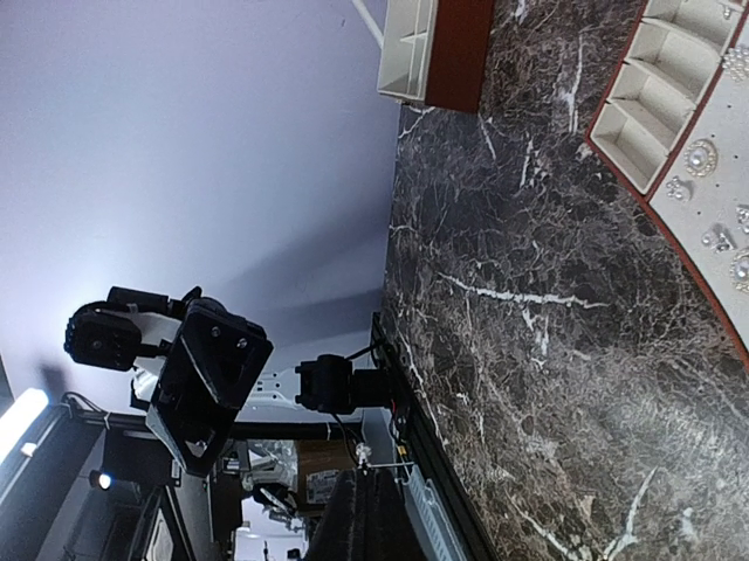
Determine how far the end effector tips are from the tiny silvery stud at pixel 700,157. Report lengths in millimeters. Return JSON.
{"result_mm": 168}
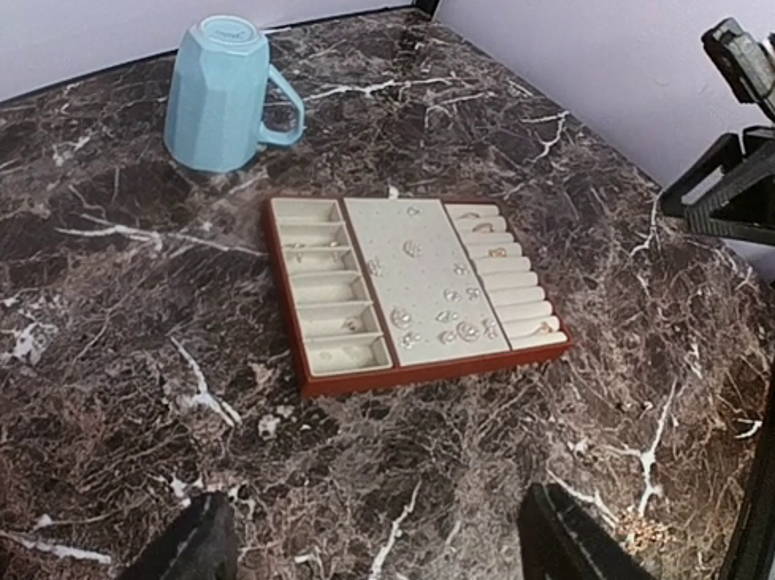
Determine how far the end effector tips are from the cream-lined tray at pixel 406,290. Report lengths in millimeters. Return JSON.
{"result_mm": 291}
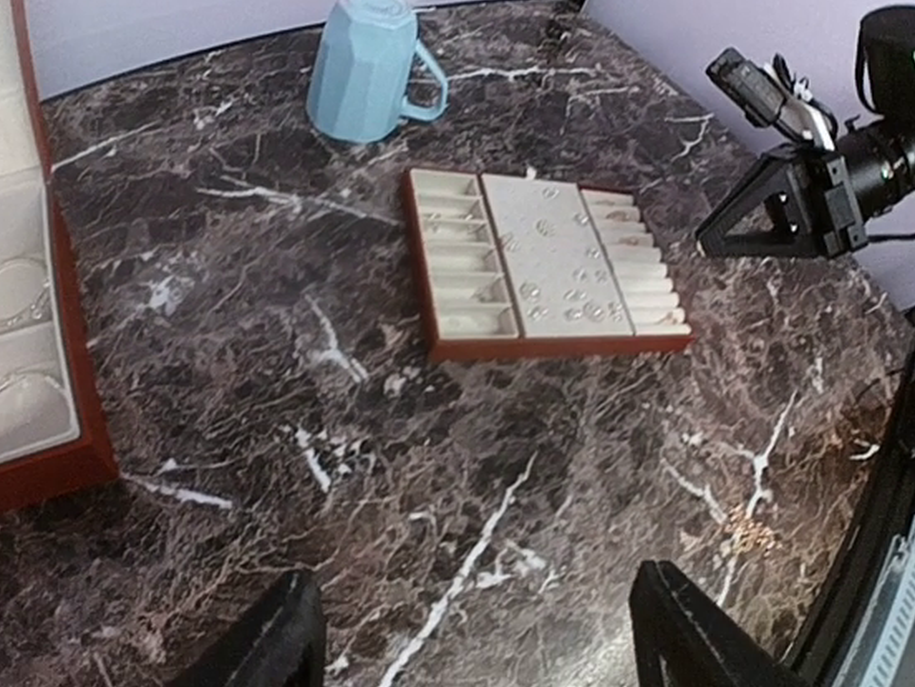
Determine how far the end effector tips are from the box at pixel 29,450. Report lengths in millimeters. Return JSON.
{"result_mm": 228}
